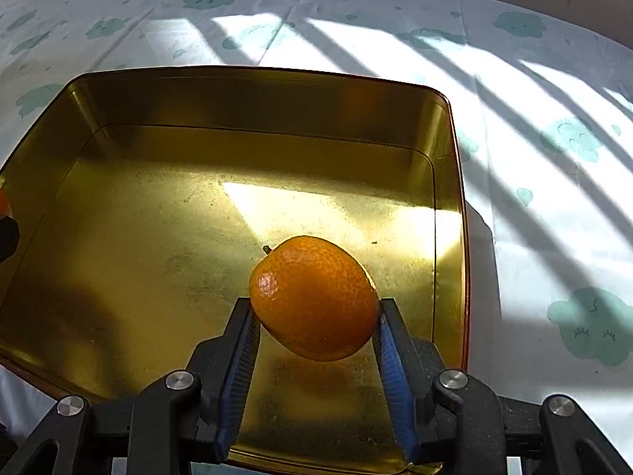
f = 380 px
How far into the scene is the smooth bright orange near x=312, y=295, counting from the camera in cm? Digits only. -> 10.3
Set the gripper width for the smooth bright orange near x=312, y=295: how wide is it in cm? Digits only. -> 4.0
